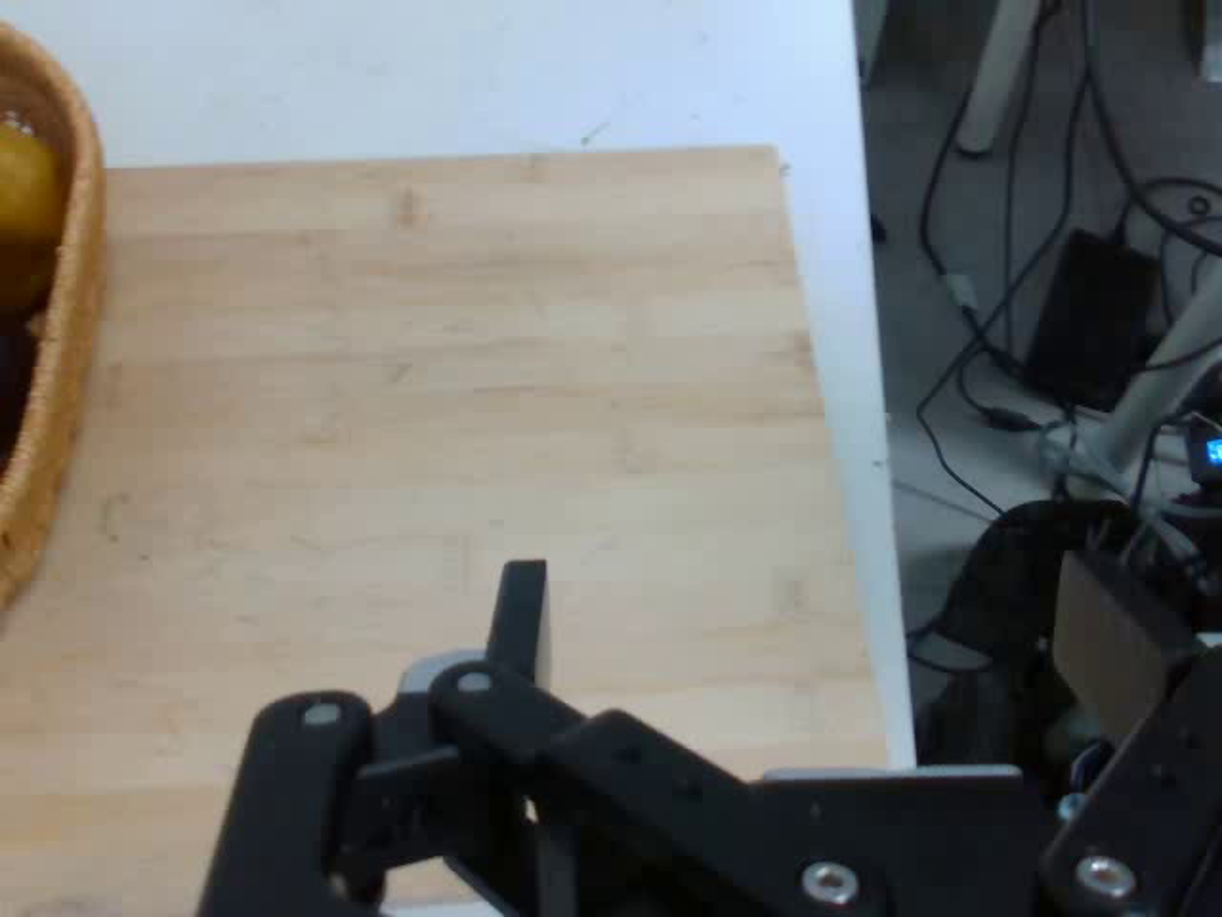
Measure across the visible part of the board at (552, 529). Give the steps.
True size ~ 33.0 cm
Endpoints: (48, 545), (844, 520)
Size in pixels = sqrt((844 - 48)**2 + (545 - 520)**2) = 796 px
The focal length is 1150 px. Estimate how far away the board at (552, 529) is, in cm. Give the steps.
Depth = focal length * true size / size in pixels = 1150 * 33.0 / 796 = 47.7 cm
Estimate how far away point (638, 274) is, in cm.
55.5
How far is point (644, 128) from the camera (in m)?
0.613
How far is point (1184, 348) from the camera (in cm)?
108.1
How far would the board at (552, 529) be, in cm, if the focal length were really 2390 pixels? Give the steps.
Depth = focal length * true size / size in pixels = 2390 * 33.0 / 796 = 99.1 cm
